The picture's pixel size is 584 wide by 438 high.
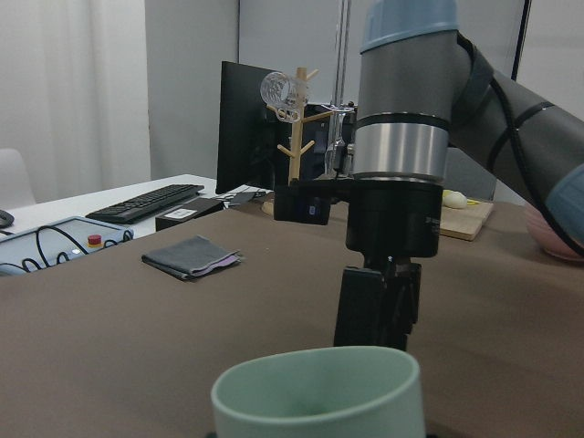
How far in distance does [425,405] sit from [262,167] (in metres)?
0.984

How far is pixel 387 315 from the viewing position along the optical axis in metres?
0.323

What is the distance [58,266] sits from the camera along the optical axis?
676 mm

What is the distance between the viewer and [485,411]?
1.364 ft

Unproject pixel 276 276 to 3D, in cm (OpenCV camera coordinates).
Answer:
(-2.5, 9.0, 68.8)

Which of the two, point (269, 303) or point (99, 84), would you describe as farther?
point (99, 84)

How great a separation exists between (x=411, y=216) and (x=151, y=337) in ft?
1.129

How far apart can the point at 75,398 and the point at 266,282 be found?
1.046ft

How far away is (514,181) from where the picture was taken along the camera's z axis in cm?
40.7

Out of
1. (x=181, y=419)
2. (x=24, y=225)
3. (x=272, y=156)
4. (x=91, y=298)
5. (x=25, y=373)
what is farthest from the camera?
(x=272, y=156)

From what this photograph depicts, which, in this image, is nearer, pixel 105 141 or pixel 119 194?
pixel 119 194

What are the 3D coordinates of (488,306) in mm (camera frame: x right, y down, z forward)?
(291, 126, 630)

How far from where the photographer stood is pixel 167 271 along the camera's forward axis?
678mm

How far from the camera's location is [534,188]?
380mm

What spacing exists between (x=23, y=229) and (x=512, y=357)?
3.714ft

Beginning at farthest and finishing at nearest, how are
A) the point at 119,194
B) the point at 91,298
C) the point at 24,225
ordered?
the point at 119,194 > the point at 24,225 > the point at 91,298

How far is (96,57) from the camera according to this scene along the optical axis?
2396 millimetres

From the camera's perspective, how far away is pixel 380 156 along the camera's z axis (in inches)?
13.59

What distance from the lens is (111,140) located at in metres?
2.495

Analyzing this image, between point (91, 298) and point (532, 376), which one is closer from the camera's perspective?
point (532, 376)

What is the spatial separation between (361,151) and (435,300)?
364mm

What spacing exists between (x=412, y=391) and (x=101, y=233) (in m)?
1.019

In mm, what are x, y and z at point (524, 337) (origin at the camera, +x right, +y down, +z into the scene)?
(302, 151, 552)
